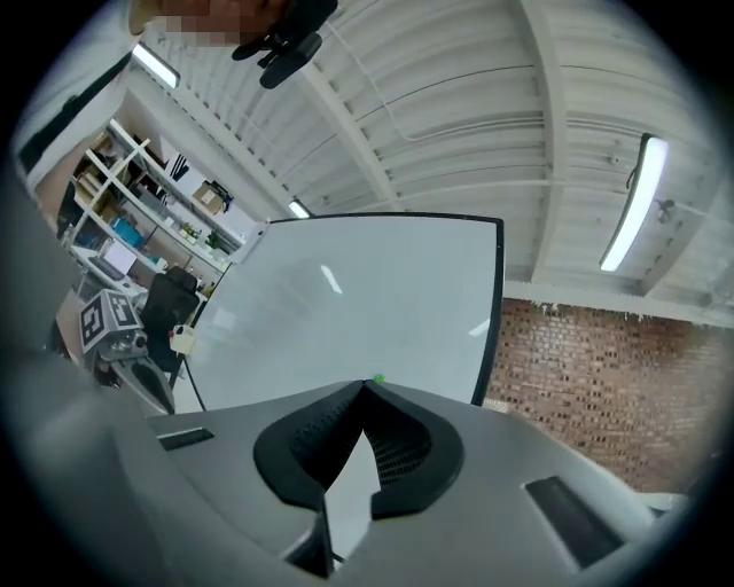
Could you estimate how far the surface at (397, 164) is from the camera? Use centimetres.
153.7 cm
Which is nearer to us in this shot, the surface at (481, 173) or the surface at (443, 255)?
the surface at (443, 255)
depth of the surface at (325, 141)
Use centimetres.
154.7 cm
